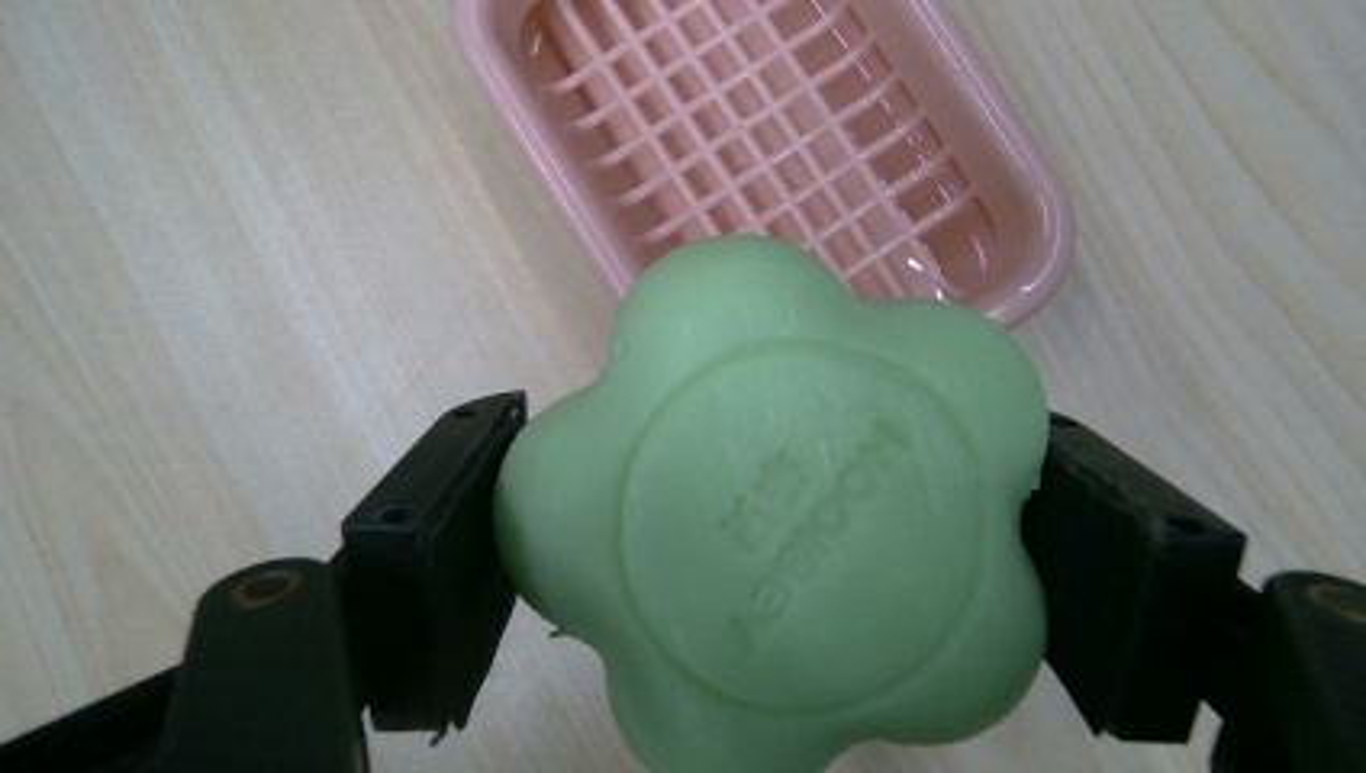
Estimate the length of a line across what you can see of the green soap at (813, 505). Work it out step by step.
Actual span ~ 5.7 cm
Edge pixels: (497, 505), (1019, 505)
Apparent span = 1019 - 497 = 522 px
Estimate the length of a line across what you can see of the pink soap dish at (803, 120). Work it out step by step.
Actual span ~ 9.7 cm
Edge pixels: (536, 162), (1045, 162)
Apparent span = 1045 - 536 = 509 px
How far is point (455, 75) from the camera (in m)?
0.172
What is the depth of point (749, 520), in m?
0.068
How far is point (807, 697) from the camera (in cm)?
6.9
